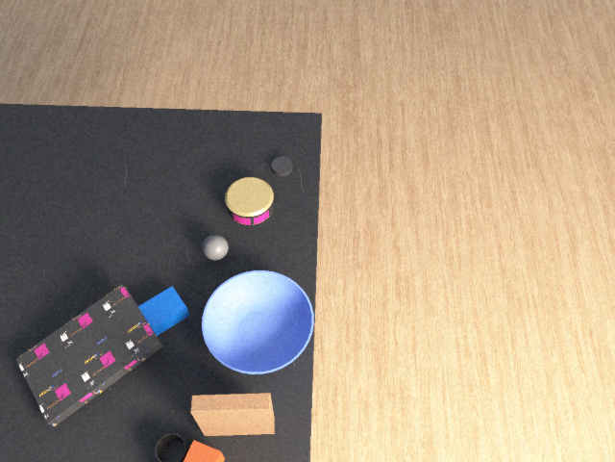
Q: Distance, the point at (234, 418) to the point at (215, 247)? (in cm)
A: 29.9
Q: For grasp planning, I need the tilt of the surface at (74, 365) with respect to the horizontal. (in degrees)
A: 10
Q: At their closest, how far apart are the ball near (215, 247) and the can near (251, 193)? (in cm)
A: 4.8
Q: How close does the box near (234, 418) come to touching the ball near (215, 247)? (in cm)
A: 26.0
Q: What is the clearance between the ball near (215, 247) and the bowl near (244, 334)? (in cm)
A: 6.1
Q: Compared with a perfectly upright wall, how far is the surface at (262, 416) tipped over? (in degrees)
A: 0
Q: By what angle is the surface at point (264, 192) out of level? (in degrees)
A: 1
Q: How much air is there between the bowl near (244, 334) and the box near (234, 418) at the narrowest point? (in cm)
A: 5.2
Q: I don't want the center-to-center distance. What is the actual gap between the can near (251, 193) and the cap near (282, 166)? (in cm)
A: 4.0
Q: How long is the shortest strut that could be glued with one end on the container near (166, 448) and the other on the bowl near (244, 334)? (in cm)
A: 11.1
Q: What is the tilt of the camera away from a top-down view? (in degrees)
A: 32
